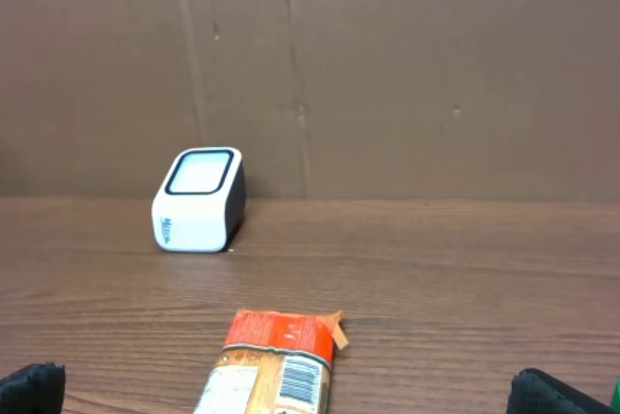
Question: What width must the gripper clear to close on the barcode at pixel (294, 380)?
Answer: 0.025 metres

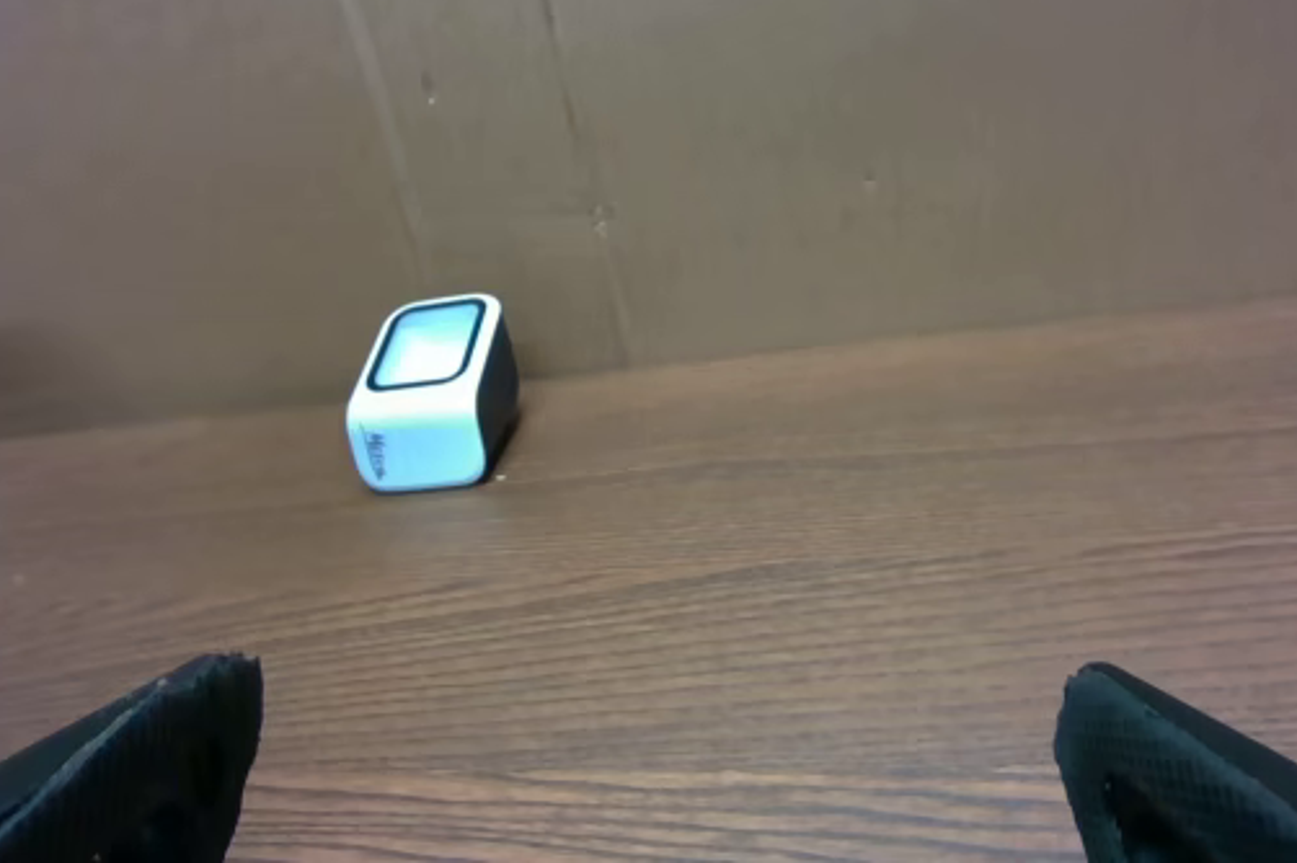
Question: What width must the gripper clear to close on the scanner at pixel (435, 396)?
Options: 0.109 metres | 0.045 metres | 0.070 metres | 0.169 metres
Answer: 0.109 metres

